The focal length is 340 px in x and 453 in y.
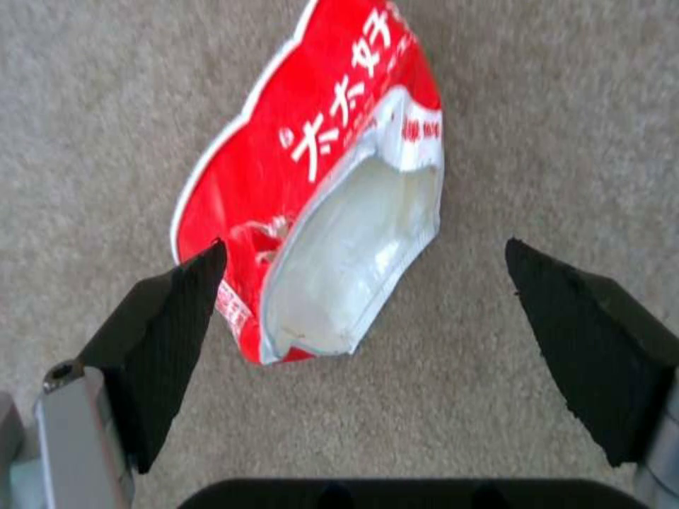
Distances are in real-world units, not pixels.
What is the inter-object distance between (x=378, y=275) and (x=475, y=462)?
7.6cm

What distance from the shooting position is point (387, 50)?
144 mm

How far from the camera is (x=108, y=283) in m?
0.210

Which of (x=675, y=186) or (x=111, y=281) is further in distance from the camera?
(x=111, y=281)

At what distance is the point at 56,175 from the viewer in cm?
23.1

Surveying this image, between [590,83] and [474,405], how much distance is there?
0.122 m

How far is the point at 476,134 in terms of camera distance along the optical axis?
166 millimetres

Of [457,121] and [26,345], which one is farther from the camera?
[26,345]

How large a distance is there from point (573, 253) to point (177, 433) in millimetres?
210

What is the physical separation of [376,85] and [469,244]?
0.229 ft

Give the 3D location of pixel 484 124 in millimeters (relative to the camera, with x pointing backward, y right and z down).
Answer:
(-165, 71, -47)

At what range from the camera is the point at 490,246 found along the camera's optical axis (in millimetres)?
159

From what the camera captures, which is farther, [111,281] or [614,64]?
[111,281]

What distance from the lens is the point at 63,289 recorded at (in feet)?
0.718

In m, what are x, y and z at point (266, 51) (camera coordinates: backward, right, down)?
(-0.200, -0.042, -0.088)

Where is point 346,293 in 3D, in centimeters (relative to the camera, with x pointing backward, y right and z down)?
(-15.5, 0.4, 1.3)

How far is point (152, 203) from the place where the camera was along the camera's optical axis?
0.208 meters

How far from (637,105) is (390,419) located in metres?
0.152

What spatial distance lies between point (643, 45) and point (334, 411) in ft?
0.617

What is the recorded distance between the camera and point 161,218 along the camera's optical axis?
20.6 cm

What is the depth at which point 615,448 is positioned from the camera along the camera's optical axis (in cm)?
7.6
